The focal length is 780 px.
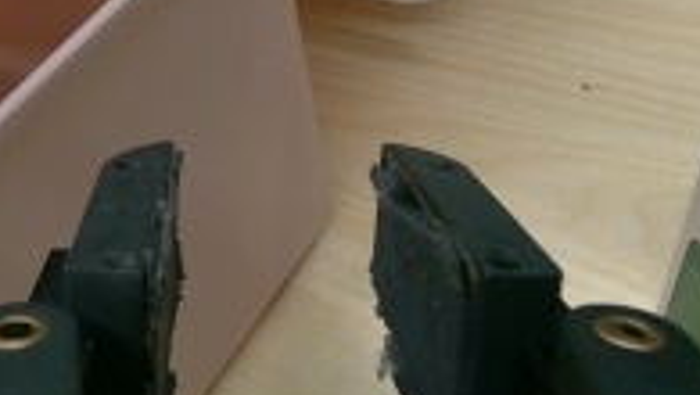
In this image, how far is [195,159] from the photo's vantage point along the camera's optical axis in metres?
0.171

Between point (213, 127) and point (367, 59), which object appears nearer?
point (213, 127)

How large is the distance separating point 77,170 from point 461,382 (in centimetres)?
8.7

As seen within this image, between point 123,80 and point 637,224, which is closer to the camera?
point 123,80

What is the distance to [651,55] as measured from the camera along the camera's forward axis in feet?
0.935

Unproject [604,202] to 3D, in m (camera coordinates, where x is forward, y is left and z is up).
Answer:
(0.250, -0.074, -0.001)

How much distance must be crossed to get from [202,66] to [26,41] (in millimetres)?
166

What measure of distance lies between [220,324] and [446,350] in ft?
0.454

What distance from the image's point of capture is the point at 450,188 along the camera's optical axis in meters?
0.091

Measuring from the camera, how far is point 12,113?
0.382 ft

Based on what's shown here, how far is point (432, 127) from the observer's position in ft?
0.905

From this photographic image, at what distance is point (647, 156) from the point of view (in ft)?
0.849

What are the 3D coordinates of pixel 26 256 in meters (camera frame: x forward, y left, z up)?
(0.132, 0.057, -0.011)

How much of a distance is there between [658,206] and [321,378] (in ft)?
0.364

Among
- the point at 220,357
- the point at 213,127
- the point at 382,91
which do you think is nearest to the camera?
the point at 213,127

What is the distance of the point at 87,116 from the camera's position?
134mm

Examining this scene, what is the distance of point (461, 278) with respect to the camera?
0.077 meters
